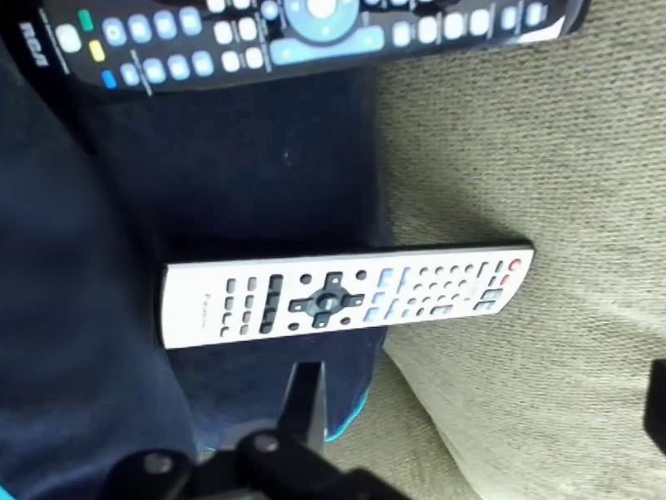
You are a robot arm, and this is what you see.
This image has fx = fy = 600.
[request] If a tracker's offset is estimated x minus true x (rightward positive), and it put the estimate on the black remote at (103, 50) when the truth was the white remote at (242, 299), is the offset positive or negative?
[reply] negative
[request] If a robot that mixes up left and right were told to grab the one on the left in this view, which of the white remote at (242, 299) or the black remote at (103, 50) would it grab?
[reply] the white remote
